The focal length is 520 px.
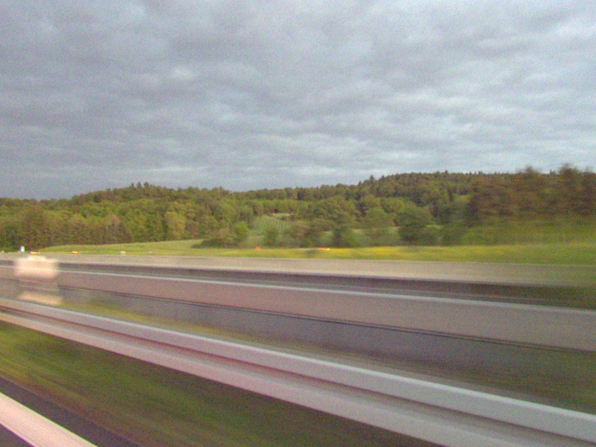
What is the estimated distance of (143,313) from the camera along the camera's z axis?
40.5 feet

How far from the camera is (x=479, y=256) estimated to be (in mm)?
41017

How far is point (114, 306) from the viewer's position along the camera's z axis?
11.2 meters

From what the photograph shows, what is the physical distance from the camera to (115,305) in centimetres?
1129

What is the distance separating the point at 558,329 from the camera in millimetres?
9272

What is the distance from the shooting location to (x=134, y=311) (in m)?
12.7
